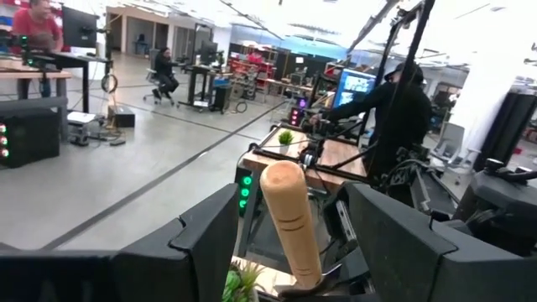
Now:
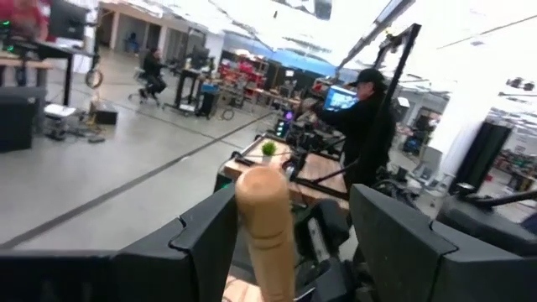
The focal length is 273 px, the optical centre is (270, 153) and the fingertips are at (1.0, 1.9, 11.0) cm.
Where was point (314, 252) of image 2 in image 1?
[343, 232]
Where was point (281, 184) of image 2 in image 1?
[298, 176]
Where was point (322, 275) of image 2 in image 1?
[351, 253]
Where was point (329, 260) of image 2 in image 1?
[356, 239]
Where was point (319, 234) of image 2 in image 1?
[346, 215]
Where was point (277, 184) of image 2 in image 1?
[294, 177]
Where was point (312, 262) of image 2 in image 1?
[342, 240]
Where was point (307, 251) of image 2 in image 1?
[337, 230]
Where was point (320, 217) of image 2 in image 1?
[346, 200]
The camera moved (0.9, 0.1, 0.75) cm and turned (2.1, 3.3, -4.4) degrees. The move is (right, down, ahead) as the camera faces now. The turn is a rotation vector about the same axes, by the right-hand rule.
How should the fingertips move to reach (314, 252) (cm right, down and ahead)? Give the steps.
Match in image 1: (343, 232)
Lens distortion: small
With the camera's turn undone = (343, 232) rotated by (-2.1, -3.3, 4.4) degrees = (321, 247)
Shift in x = 321 - 314 = 7 px, too small to triangulate
Depth: about 26.7 cm
Right of the camera = (x - centre x) * depth / focal length = (314 - 270) * 26.7 / 273 = 4.3 cm
Down from the camera = (y - centre y) * depth / focal length = (252 - 153) * 26.7 / 273 = 9.7 cm
Offset = (right, down, depth) - fingertips = (4.3, 9.7, 26.7) - (1.0, 1.9, 11.0) = (3.3, 7.8, 15.7) cm
Between the fingers? no
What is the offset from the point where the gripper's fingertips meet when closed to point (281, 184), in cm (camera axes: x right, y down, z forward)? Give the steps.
Match in image 1: (298, 176)
Lens distortion: small
With the camera's turn undone = (298, 176) rotated by (-2.1, -3.3, 4.4) degrees = (280, 187)
Shift in y = 187 - 184 = 3 px, too small to triangulate
Depth: about 9.4 cm
Right of the camera = (x - centre x) * depth / focal length = (281 - 270) * 9.4 / 273 = 0.4 cm
Down from the camera = (y - centre y) * depth / focal length = (184 - 153) * 9.4 / 273 = 1.1 cm
Offset = (right, down, depth) - fingertips = (0.4, 1.1, 9.4) - (1.0, 1.9, 11.0) = (-0.6, -0.8, -1.6) cm
Between the fingers? maybe
